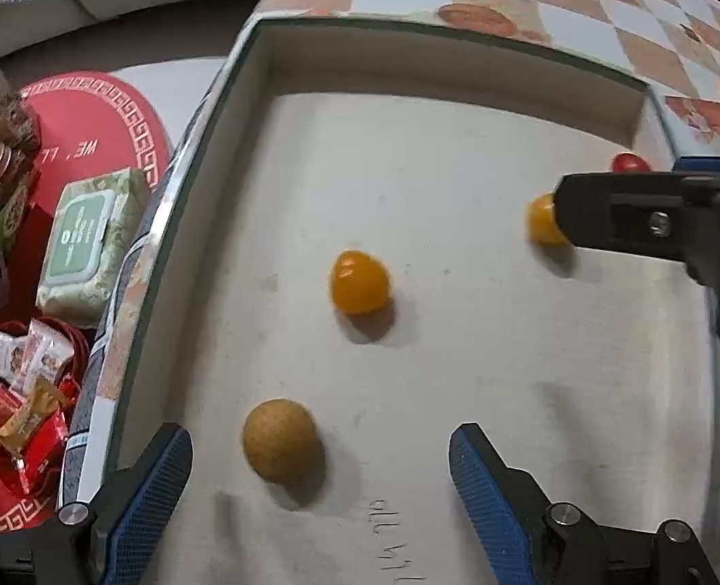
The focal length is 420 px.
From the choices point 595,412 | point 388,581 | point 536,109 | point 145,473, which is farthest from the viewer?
point 536,109

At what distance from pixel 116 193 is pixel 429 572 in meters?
0.391

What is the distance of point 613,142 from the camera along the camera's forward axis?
0.622 feet

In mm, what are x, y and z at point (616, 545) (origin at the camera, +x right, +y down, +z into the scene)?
(55, 50, 64)

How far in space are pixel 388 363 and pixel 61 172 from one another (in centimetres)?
52.7

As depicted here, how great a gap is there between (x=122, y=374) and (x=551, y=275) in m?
0.162

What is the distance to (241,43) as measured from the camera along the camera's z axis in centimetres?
17.0

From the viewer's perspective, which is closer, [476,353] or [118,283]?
[476,353]

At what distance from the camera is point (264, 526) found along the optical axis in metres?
0.126

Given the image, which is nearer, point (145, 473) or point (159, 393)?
point (145, 473)

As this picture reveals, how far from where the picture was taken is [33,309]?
0.322 metres

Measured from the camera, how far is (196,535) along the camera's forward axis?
12.5 centimetres

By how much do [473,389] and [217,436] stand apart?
0.305 ft

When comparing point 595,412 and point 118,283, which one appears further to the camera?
point 118,283

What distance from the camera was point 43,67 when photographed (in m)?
1.061

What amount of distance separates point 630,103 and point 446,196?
0.129 meters

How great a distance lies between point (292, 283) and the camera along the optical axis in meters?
0.159

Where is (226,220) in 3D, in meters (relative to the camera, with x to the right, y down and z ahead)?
(-0.056, -0.031, 0.170)

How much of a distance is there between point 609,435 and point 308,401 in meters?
0.117

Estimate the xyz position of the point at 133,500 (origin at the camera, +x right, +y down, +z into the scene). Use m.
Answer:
(-0.047, 0.044, 0.072)

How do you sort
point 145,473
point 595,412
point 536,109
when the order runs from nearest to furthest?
point 145,473
point 595,412
point 536,109

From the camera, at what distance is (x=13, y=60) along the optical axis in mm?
1107

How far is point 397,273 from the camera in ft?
0.523
